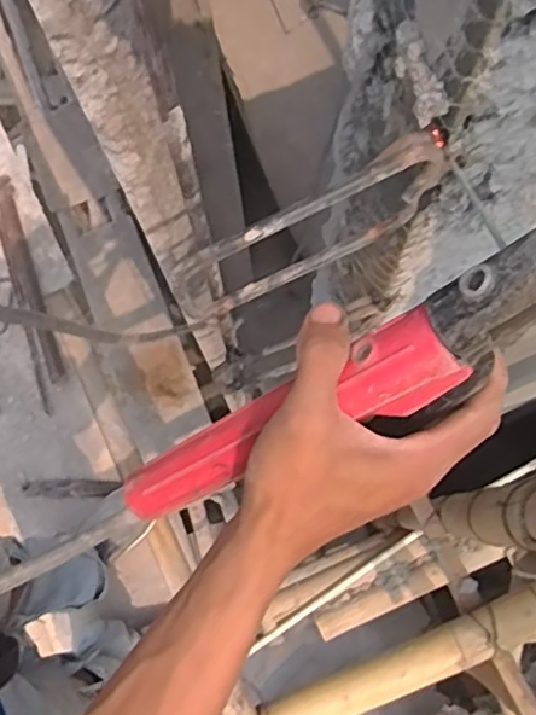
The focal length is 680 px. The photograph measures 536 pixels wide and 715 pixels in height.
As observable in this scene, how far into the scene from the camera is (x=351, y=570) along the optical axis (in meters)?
2.394

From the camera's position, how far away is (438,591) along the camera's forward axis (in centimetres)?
241.6

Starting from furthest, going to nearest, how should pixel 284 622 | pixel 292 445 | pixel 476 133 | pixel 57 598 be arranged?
1. pixel 284 622
2. pixel 57 598
3. pixel 476 133
4. pixel 292 445

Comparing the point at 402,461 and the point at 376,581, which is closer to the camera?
the point at 402,461

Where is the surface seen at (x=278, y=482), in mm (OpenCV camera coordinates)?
(5, 57, 310)

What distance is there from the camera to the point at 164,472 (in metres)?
0.377

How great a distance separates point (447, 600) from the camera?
2388 millimetres

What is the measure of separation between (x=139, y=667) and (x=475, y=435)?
19.6 cm

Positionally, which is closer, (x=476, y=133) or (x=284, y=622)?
(x=476, y=133)

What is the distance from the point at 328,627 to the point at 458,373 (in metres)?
2.274

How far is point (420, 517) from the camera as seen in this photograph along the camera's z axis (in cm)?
145.3

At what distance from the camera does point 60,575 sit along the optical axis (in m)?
1.066

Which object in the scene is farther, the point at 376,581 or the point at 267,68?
the point at 267,68

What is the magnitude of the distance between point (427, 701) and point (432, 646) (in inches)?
60.18

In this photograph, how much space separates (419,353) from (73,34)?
48.6 centimetres

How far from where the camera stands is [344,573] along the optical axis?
7.856 feet

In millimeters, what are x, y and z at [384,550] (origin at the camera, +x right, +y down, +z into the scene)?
(413, 682, 2378)

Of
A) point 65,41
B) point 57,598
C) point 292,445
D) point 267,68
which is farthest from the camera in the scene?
point 267,68

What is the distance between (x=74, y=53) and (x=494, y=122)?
0.449m

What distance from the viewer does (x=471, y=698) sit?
250.5 centimetres

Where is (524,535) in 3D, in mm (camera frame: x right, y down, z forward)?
(289, 201, 753)

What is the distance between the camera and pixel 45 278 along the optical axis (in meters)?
1.505

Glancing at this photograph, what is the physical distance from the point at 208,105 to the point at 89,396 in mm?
608
